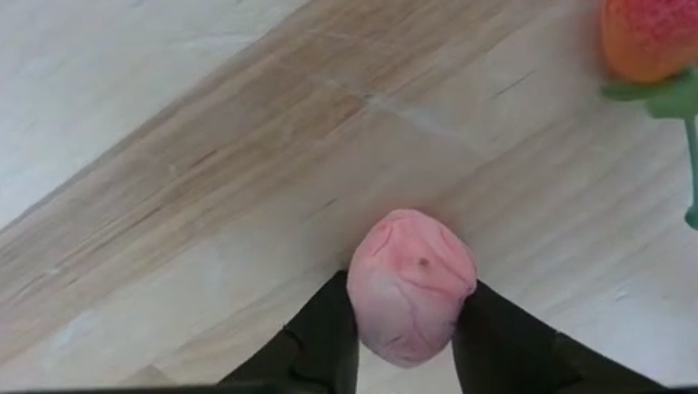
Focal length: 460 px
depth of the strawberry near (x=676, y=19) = 71 millimetres
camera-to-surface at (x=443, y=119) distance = 91 millimetres
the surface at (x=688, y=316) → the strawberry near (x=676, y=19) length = 80 millimetres
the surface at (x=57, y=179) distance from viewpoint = 94 millimetres
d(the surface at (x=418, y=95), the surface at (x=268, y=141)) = 31 millimetres
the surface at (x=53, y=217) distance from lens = 98 millimetres
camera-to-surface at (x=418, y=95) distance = 89 millimetres
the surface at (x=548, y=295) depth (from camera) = 108 millimetres
